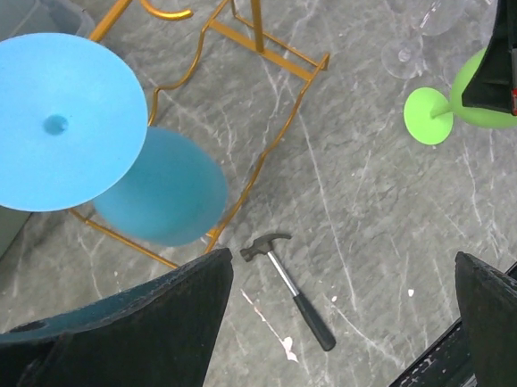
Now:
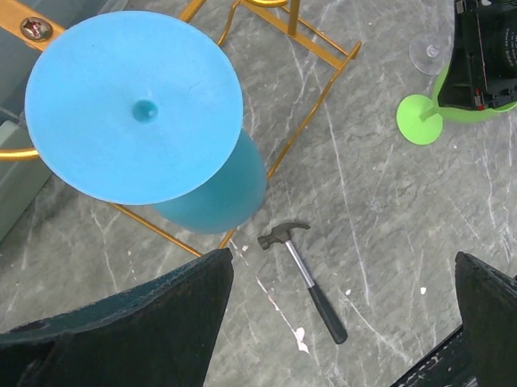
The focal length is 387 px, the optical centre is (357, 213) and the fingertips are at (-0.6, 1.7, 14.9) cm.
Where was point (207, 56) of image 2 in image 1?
[113, 71]
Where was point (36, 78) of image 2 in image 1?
out of view
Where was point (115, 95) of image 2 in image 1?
[27, 113]
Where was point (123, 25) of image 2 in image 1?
[29, 47]
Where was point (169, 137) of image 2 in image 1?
[80, 147]
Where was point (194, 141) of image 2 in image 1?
[102, 149]
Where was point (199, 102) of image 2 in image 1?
[107, 113]
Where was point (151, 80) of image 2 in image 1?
[60, 96]
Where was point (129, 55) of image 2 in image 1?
[38, 74]
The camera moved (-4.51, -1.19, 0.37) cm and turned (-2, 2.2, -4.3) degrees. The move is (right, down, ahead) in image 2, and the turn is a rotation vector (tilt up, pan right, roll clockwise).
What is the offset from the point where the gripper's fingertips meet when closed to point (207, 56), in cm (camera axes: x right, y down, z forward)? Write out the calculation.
Same point in image 1: (113, 71)
Lens distortion: small
Corrected for the turn = (113, 71) rotated by (2, -2.2, 4.3) degrees = (100, 32)
Disparity in x = 100 - 207 = -107 px
Pixels from centre = 100 - 357 = -257 px
Depth = (focal length * move right - pixels from centre * move ahead) / disparity = (387 * (-4.51) - (-257) * 0.37) / (-107) = (-1745.37 - (-95.09)) / (-107) = -1650.28 / (-107) = 15.4 cm
Right of the camera = (x - centre x) * depth / focal length = (207 - 357) * 15.4 / 387 = -6.0 cm
Down from the camera = (y - centre y) * depth / focal length = (56 - 213) * 15.4 / 387 = -6.2 cm
Offset = (right, down, depth) - fingertips = (-6.0, -6.2, 15.4) - (-0.6, 1.7, 14.9) = (-5.4, -7.9, 0.5) cm
Between the fingers? no
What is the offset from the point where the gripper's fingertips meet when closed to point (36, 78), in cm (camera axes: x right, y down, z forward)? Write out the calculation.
Same point in image 1: out of view, so can't triangulate
Depth ~ 13.6 cm
Right of the camera ~ -11.5 cm
Down from the camera ~ -4.8 cm
Offset = (right, down, depth) - fingertips = (-11.5, -4.8, 13.6) - (-0.6, 1.7, 14.9) = (-10.9, -6.5, -1.3) cm
Between the fingers? no
